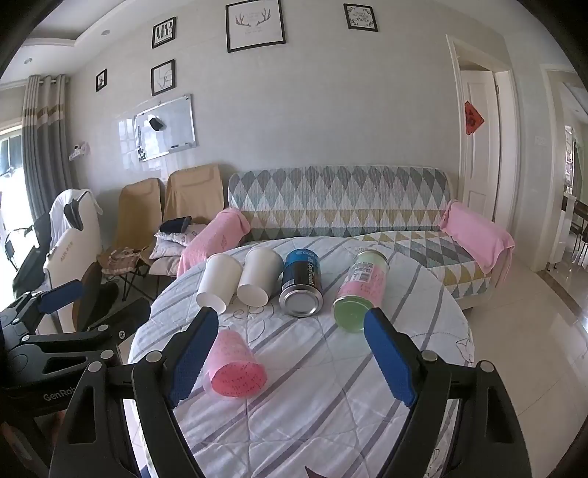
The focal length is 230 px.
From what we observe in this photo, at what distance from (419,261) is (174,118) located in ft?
6.22

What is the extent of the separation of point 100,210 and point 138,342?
1.92 metres

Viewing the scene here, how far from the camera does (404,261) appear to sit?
16.76 inches

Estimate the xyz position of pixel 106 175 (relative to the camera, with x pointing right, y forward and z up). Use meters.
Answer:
(-1.755, 1.550, 0.731)

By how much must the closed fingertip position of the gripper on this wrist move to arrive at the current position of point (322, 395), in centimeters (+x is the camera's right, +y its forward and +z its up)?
(3.4, 8.0, -11.8)

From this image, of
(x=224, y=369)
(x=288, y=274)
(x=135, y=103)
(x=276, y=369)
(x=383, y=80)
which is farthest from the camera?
(x=135, y=103)

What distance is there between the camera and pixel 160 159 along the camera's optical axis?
58.79 inches

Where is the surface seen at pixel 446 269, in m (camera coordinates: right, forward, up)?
(0.785, 0.938, -0.087)

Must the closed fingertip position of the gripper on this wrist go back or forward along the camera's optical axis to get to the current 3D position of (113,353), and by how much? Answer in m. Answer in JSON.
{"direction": "back", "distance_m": 0.058}

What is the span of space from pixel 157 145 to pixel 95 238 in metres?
0.91

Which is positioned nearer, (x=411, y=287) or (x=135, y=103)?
(x=411, y=287)

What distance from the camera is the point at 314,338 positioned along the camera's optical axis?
0.29 metres

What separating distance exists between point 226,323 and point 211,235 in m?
0.81

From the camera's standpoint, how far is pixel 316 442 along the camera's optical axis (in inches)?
6.23

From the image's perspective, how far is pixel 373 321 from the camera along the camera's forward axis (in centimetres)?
10.2

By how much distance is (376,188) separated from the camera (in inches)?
52.47

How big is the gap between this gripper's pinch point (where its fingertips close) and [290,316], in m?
0.21

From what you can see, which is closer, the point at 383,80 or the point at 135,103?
the point at 383,80

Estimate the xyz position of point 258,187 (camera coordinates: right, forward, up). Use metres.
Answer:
(-0.203, 1.401, 0.415)

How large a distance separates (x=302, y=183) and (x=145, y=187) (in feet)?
4.25

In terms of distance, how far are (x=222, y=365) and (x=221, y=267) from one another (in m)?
0.19

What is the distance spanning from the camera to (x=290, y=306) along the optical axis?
12.62 inches

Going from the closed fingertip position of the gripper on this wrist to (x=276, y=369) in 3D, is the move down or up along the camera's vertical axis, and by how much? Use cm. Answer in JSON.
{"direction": "down", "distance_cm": 10.5}

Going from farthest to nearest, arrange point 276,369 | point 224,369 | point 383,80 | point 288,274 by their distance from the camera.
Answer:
point 383,80 > point 288,274 > point 276,369 > point 224,369

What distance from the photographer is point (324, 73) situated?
116.9cm

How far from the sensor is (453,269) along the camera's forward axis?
36.48 inches

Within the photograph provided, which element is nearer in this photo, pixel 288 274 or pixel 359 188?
pixel 288 274
